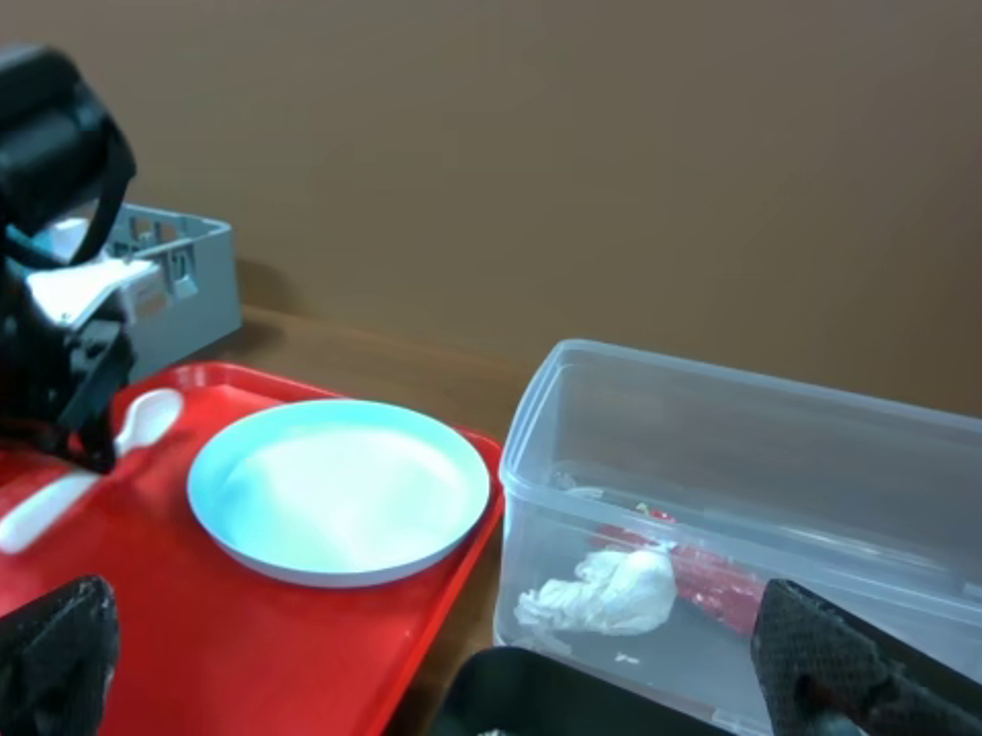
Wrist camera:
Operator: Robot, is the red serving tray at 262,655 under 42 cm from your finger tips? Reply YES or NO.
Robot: YES.
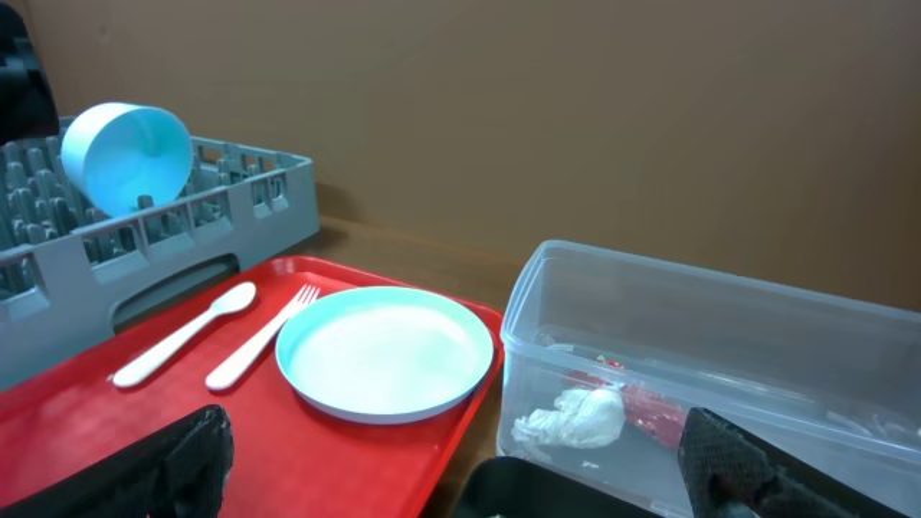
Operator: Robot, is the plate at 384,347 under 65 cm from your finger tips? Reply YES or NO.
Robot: YES.
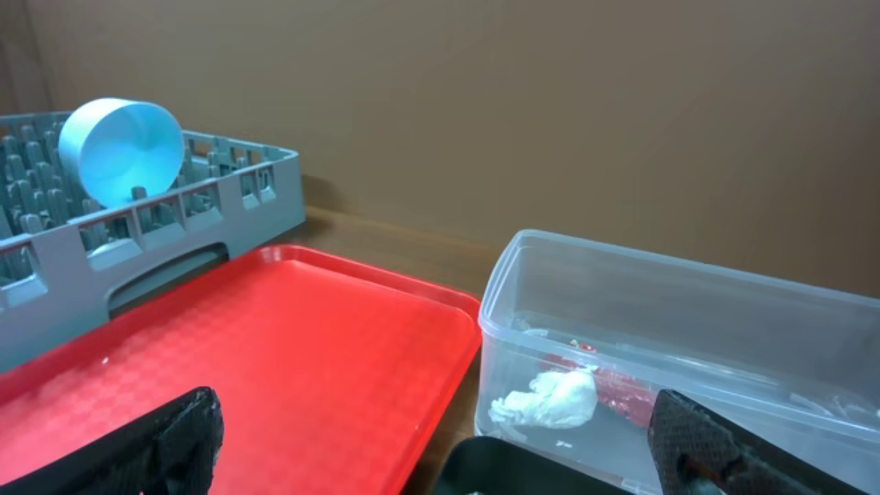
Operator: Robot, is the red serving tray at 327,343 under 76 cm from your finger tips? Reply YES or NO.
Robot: YES.
